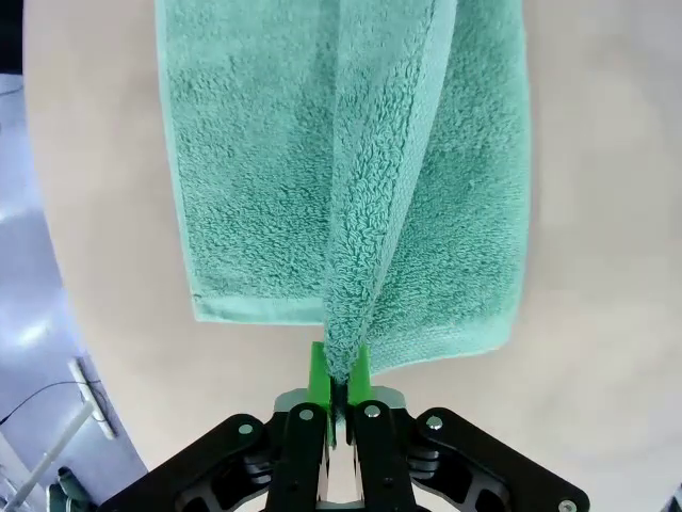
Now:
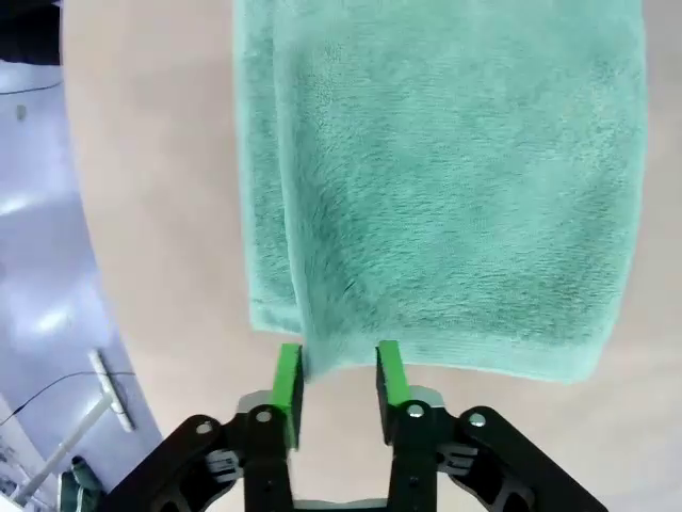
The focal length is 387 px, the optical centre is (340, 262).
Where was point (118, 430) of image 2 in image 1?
[101, 438]
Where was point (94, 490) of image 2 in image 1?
[82, 500]
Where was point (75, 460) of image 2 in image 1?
[61, 471]
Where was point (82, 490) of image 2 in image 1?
[70, 501]
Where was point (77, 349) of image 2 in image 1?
[58, 359]
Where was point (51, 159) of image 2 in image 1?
[26, 172]
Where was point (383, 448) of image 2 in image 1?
hidden
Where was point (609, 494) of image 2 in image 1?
hidden
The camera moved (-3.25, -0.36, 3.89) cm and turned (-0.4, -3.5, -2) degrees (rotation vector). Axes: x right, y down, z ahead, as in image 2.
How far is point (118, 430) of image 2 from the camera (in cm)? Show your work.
Match in image 1: (101, 438)
Lens distortion: too large to triangulate
Depth ~ 175.7 cm
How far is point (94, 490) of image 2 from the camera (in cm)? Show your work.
Match in image 1: (82, 500)
Lens distortion: too large to triangulate
Depth ~ 201.8 cm
